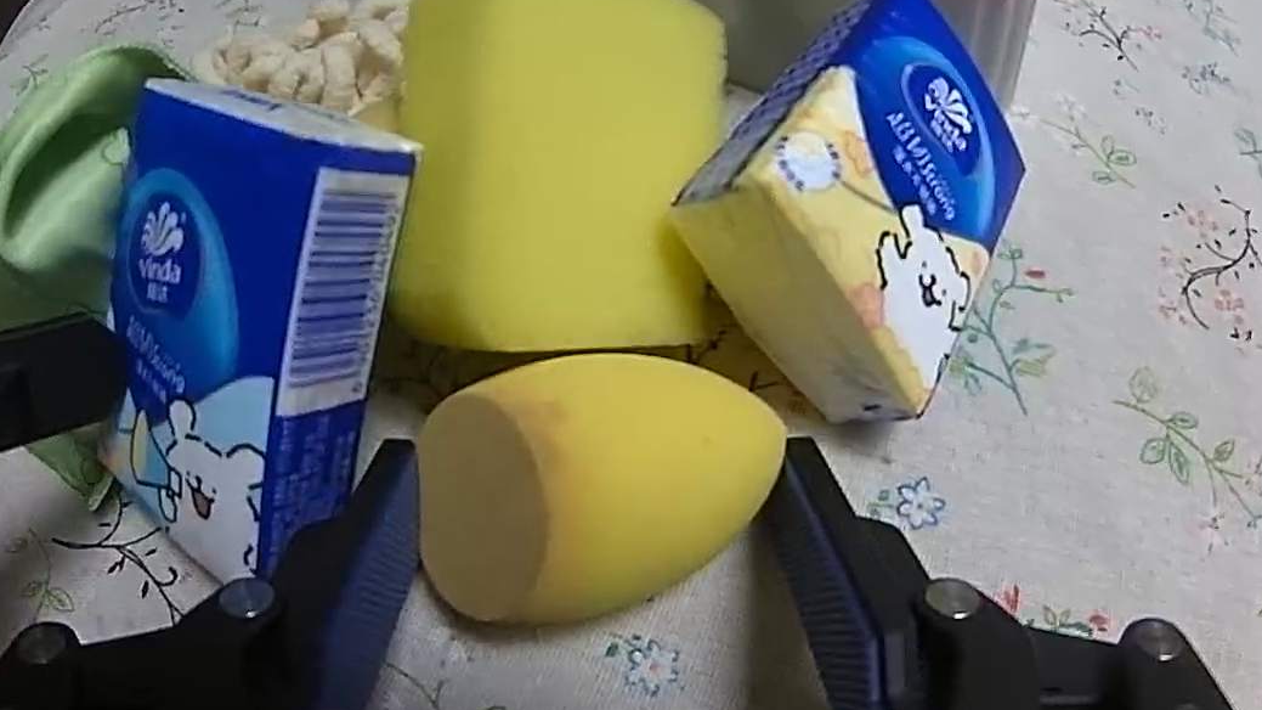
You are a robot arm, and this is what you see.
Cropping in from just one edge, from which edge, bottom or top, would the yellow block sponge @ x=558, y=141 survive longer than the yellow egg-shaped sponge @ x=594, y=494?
Bottom.
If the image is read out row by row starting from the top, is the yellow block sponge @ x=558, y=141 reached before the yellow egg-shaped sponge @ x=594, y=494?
Yes.
